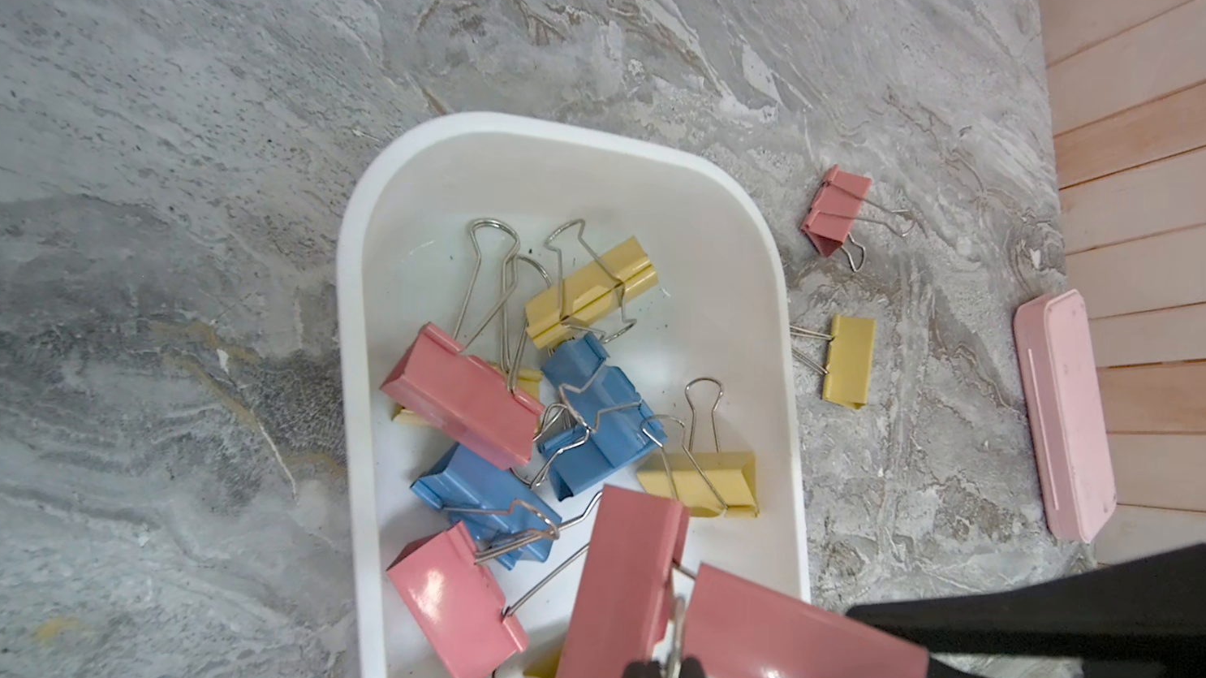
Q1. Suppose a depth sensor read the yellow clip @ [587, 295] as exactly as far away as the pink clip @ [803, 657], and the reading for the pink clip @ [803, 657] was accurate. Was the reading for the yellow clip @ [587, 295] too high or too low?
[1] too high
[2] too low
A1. 2

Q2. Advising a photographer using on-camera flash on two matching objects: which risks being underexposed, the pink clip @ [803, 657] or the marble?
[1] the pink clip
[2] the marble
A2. 2

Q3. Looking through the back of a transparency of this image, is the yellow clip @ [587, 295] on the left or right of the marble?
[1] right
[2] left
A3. 2

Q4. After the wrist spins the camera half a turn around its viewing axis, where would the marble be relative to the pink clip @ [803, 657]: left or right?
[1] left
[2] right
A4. 2

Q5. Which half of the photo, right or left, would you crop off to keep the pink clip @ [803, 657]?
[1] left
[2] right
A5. 1

